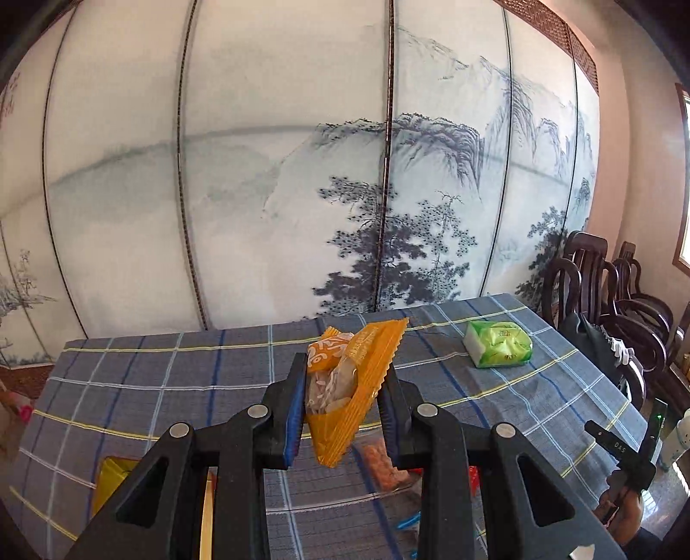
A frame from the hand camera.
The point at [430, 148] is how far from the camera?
Maybe 23.8 inches.
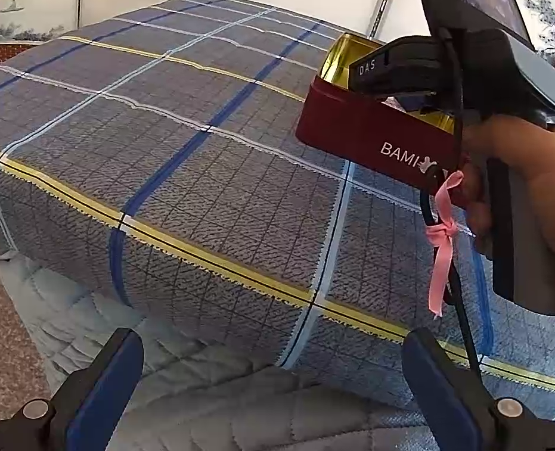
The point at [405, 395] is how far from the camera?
Maybe 7.2 inches.
